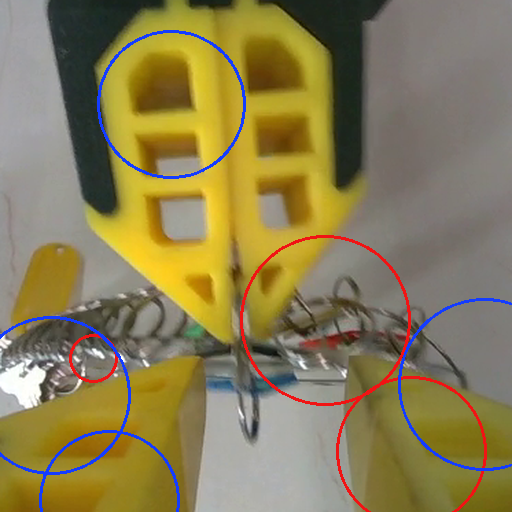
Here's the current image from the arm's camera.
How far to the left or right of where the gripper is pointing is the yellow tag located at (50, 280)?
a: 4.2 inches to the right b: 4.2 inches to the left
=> b: 4.2 inches to the left
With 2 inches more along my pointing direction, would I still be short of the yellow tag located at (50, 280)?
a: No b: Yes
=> b: Yes
